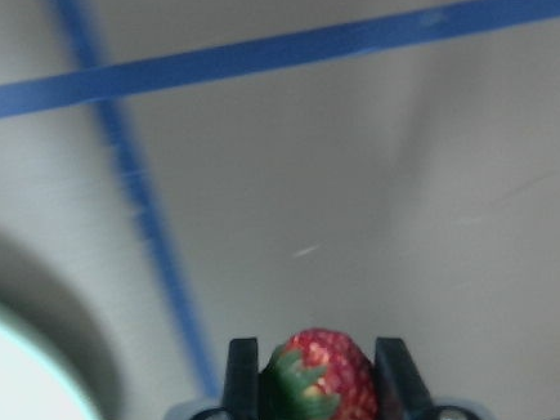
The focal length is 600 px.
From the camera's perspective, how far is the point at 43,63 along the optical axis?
0.561 ft

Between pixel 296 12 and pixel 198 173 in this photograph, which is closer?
pixel 296 12

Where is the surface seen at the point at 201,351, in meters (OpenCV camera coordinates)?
(-0.031, 0.056, 0.235)

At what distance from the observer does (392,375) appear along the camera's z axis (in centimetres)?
13.3

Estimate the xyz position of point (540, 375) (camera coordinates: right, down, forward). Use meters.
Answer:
(0.112, 0.071, 0.258)

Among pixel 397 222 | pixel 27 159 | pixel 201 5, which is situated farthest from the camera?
pixel 397 222

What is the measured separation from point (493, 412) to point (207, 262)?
153mm

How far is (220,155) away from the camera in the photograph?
0.19 metres

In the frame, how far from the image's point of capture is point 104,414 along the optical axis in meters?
0.25

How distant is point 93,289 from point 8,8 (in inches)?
3.85

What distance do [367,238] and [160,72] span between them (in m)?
0.09

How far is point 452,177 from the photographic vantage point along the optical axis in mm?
201

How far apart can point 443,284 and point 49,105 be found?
15.0 centimetres

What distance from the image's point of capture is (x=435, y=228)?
0.21m

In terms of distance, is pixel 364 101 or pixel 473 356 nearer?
pixel 364 101

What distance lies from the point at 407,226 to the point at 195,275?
0.08m

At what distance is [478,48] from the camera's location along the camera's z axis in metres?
0.18

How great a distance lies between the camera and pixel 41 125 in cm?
18.1

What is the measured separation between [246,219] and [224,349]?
6.2 centimetres

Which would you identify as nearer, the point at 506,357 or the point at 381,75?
the point at 381,75

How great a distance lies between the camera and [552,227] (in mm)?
215

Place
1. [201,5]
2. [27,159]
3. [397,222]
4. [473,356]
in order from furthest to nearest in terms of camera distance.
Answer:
[473,356] > [397,222] > [27,159] > [201,5]

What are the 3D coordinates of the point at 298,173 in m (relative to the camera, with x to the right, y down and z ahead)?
(0.006, -0.012, 0.196)
